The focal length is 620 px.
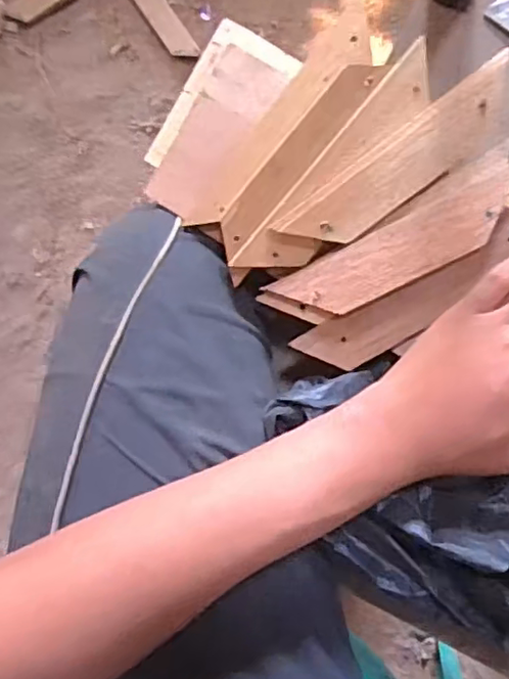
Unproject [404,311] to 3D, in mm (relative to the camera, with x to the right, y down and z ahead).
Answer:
(94, -17, 384)

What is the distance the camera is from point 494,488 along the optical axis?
38.3 centimetres

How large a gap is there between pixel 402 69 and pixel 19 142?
28.32 inches

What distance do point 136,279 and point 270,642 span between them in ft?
0.73

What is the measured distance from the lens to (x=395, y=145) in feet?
1.21

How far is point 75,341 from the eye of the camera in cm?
37.8

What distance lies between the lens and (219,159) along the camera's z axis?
0.40m

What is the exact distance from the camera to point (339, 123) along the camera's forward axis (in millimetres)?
373

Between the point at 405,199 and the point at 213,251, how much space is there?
126 mm

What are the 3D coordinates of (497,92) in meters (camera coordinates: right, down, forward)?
(0.143, -0.145, 0.364)

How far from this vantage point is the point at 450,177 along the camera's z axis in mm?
377

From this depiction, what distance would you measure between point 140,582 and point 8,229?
2.539ft

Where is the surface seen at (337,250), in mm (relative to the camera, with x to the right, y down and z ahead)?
(52, -55, 383)

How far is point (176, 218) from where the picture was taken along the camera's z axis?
41.3 cm

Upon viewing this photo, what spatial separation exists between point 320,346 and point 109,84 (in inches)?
26.40

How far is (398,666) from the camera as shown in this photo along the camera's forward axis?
850mm

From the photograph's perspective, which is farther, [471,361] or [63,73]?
[63,73]

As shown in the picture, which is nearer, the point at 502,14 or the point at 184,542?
the point at 184,542

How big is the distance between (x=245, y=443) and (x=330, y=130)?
0.632 ft

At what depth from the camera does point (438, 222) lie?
0.37 metres

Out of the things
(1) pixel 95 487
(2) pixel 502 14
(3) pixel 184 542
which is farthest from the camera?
(2) pixel 502 14

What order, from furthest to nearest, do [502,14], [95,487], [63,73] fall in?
[63,73] → [502,14] → [95,487]

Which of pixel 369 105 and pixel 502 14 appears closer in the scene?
pixel 369 105
